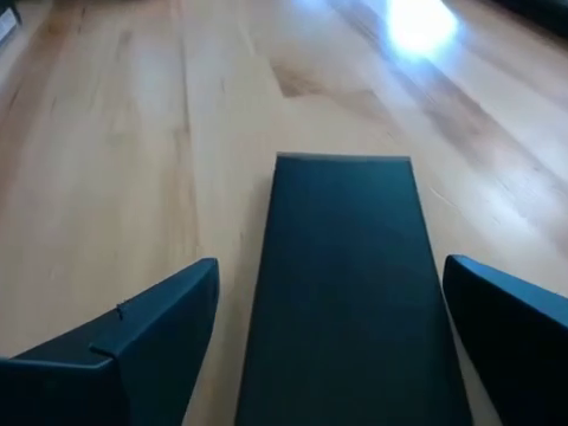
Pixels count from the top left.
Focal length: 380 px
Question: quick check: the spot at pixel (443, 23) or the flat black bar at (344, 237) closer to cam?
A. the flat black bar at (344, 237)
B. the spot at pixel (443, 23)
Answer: A

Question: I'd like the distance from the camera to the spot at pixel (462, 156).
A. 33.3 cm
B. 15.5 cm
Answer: B

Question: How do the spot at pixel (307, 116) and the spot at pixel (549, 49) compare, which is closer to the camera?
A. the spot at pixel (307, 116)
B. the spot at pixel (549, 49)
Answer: A

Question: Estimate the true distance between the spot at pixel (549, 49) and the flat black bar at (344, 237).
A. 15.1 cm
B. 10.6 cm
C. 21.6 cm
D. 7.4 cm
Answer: C

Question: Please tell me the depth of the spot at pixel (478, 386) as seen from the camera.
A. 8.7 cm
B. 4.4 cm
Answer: A

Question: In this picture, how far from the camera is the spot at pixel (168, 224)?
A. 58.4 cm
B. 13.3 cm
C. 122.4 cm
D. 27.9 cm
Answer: B

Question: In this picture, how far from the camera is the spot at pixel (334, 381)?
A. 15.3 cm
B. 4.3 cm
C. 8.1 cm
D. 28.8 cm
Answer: C

